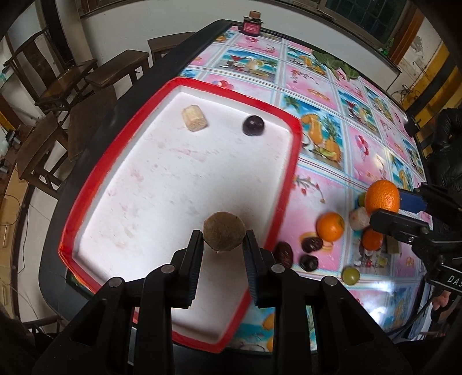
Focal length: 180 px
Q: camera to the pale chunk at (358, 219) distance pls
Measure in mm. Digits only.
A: 189
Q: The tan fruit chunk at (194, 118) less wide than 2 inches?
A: Yes.
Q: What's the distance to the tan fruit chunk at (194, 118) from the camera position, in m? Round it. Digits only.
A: 0.20
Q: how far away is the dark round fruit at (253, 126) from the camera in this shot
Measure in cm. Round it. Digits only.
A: 22
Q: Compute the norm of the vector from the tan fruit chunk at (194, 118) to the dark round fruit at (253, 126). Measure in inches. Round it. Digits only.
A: 3
